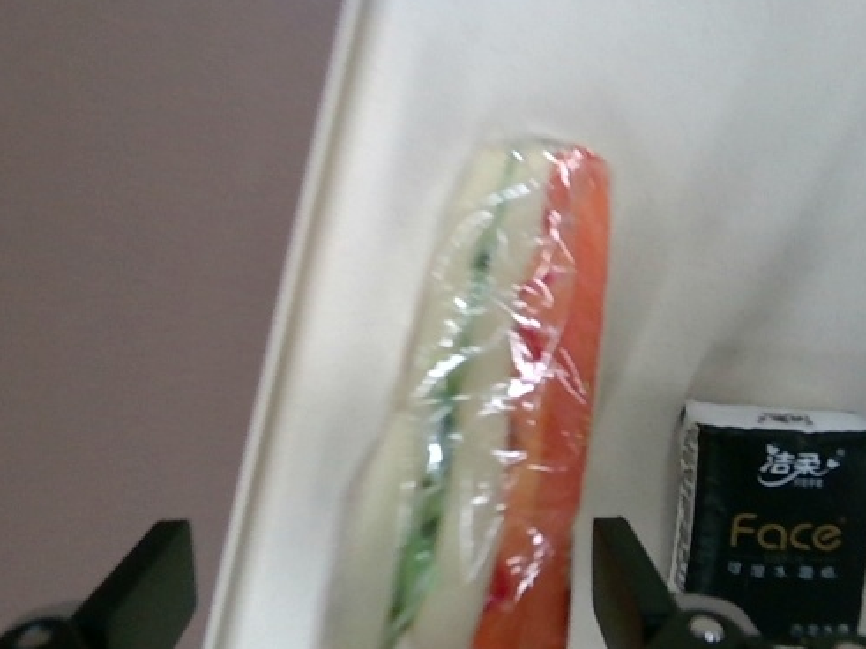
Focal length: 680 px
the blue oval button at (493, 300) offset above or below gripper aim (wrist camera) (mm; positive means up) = Not visible
EE-frame delta to the cream-beige tray at (787, 96) (mm; count left and up and forward as positive) = -111, 105, 58
left or right from the jaws to the sandwich at (485, 434) = right
fingertips → the black tissue pack (mm) = 116
